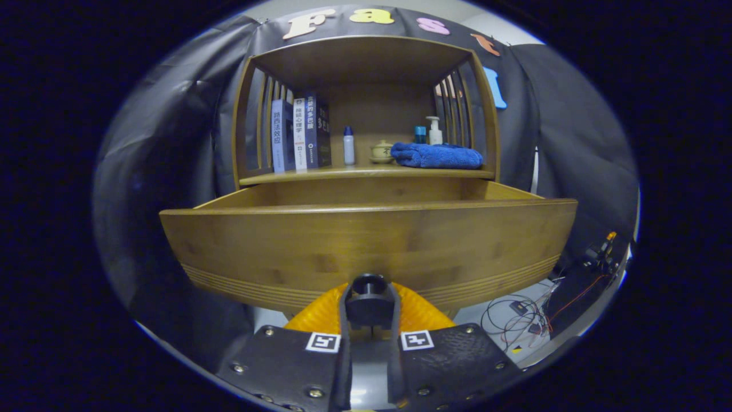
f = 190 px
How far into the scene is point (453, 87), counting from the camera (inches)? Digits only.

15.2

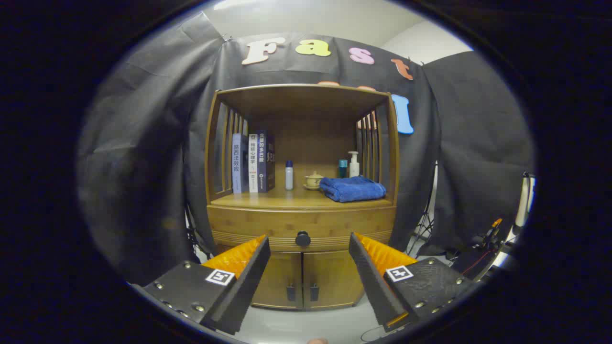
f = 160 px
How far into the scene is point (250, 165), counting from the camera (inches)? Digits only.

22.3

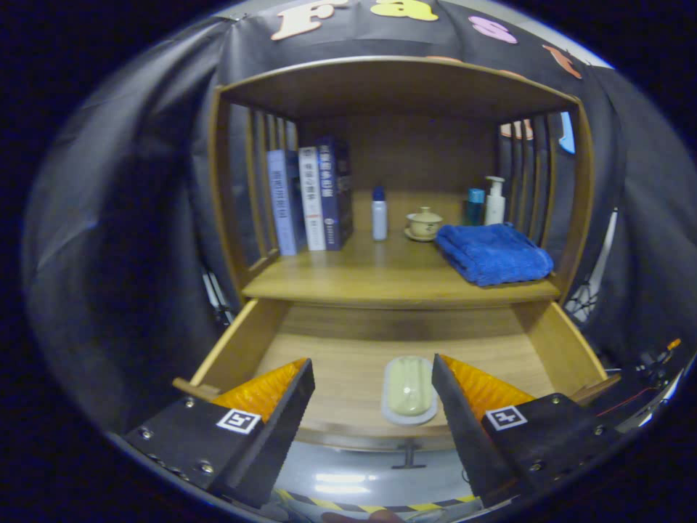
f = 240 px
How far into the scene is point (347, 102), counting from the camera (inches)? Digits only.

15.6

